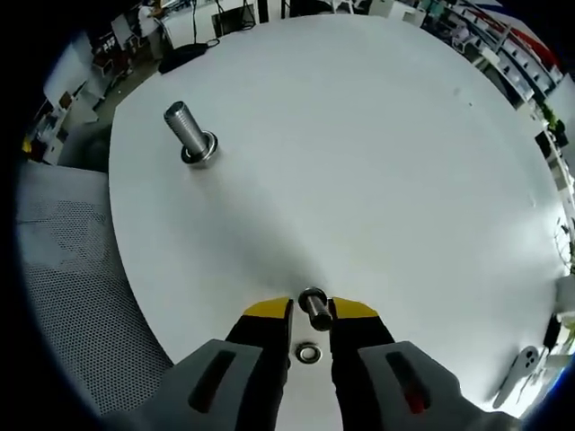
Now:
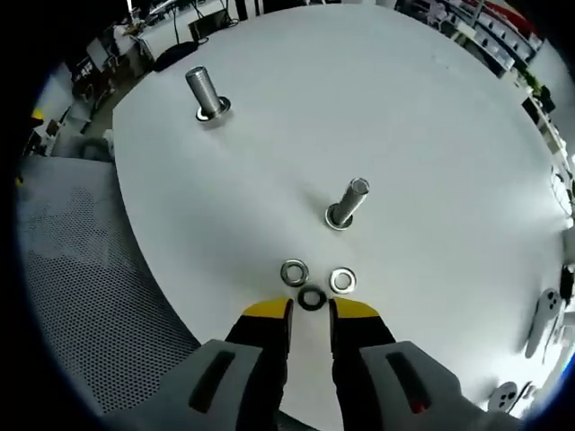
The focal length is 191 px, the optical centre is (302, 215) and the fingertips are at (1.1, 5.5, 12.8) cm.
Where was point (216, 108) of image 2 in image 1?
[202, 148]
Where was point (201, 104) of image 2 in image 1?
[185, 144]
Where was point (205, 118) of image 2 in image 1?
[190, 160]
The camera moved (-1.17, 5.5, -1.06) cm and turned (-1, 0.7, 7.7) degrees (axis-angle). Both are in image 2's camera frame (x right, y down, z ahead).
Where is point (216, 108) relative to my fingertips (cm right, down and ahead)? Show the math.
In image 1: (202, 148)
Lens distortion: too large to triangulate
Depth by eye ≈ 14.6 cm
Right of the camera ≈ -8.2 cm
Down from the camera ≈ -10.2 cm
Offset = (right, down, depth) - fingertips = (-8.2, -10.2, 14.6) - (1.1, 5.5, 12.8) = (-9.3, -15.7, 1.8) cm
If I closed now, would that point be between the fingertips? no
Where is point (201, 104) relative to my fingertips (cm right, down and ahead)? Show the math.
In image 1: (185, 144)
Lens distortion: too large to triangulate
Depth by eye ≈ 13.6 cm
Right of the camera ≈ -9.4 cm
Down from the camera ≈ -10.3 cm
Offset = (right, down, depth) - fingertips = (-9.4, -10.3, 13.6) - (1.1, 5.5, 12.8) = (-10.5, -15.8, 0.8) cm
If I closed now, would that point be between the fingertips? no
